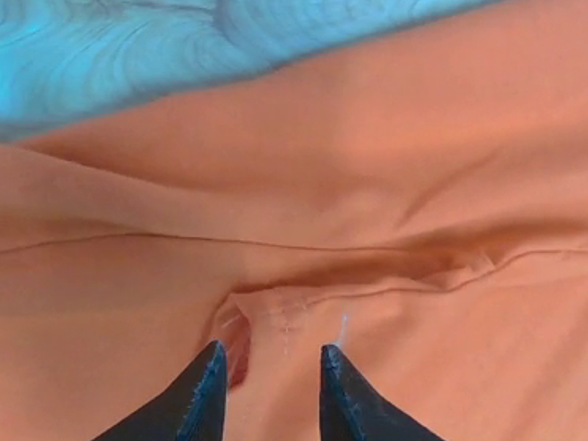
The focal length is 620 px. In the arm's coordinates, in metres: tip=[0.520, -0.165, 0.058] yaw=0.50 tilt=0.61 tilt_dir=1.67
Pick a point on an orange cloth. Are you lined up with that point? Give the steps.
Orange cloth: pixel (516, 192)
Spot straight below the gripper: (244, 319)
Offset right in the image ≈ 0.091 m
Offset up in the image ≈ 0.033 m
Image right, in the arm's axes = (cos(yaw), sin(yaw)) = (cos(0.50), sin(0.50)) = (0.878, 0.479)
Image up, in the arm's axes = (-sin(yaw), cos(yaw)) = (-0.479, 0.878)
Move = offset right × image right + offset up × image up = 0.091 × (0.878, 0.479) + 0.033 × (-0.479, 0.878) = (0.064, 0.073) m
Goal = tip + move = (0.520, -0.165) + (0.064, 0.073) = (0.584, -0.092) m
Length of the move = √(0.064² + 0.073²) = 0.097 m
Lined up (within 0.02 m)? 0.097 ≥ 0.02, so no
